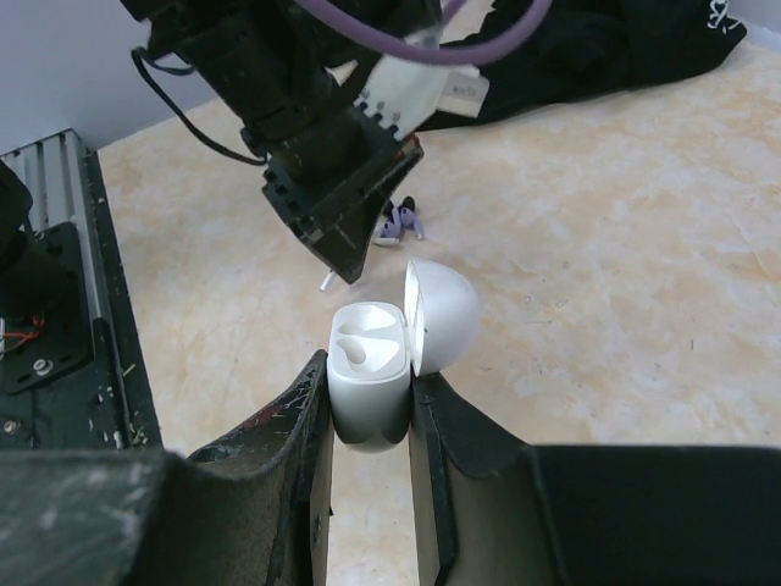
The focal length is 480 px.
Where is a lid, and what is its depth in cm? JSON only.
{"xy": [441, 299], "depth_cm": 11.4}
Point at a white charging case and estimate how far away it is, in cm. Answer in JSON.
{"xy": [381, 342], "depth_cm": 12.4}
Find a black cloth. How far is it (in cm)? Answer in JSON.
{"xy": [594, 48], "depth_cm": 45.6}
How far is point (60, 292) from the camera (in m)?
0.439
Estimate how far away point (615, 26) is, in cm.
46.4
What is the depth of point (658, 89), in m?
0.497
